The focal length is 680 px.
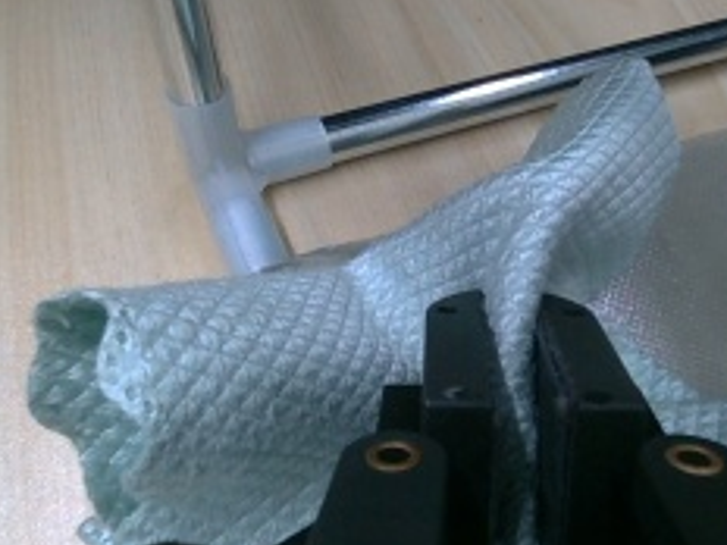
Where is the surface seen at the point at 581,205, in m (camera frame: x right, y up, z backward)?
(0.030, 0.009, -0.091)

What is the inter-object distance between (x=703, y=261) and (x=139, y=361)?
0.366ft

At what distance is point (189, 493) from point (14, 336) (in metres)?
0.061

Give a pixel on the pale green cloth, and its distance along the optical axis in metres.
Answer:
[242, 377], 0.083 metres

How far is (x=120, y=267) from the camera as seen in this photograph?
0.443 feet

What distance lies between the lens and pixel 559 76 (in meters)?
0.159

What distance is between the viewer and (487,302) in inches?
3.69

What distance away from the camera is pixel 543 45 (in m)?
0.171

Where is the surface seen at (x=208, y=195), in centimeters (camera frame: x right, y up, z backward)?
(-3.1, 1.6, -14.4)

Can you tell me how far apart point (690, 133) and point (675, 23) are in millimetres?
40

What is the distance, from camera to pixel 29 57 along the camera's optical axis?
166mm

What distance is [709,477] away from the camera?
0.059m

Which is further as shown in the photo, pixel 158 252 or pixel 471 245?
pixel 158 252

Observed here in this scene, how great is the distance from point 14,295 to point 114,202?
0.026 meters

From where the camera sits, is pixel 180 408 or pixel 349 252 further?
pixel 349 252

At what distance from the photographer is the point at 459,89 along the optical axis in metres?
0.156

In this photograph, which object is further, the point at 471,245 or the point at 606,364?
the point at 471,245

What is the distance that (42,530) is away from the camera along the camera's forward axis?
10.9 cm
